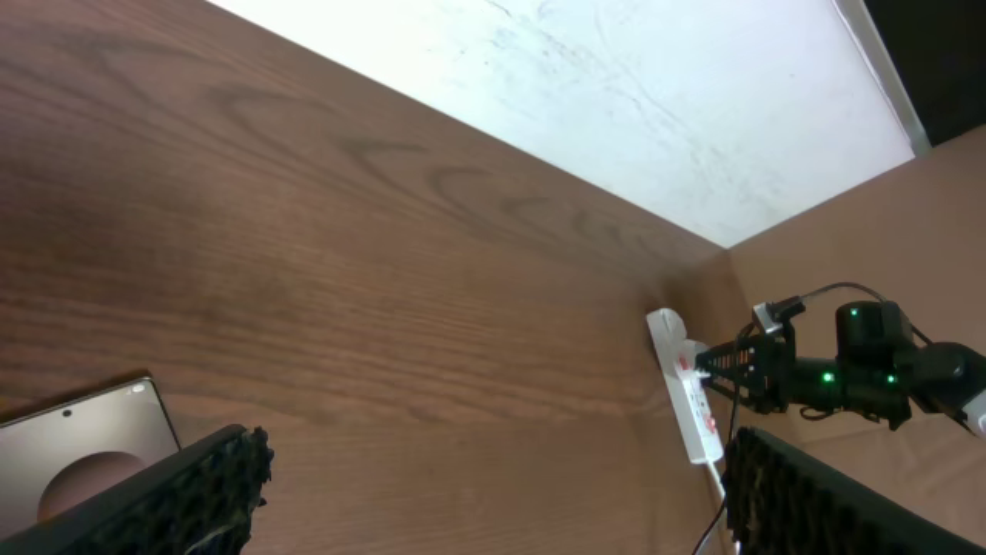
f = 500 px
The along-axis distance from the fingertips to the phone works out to 0.109 meters.
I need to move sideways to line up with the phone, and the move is 0.204 meters left.
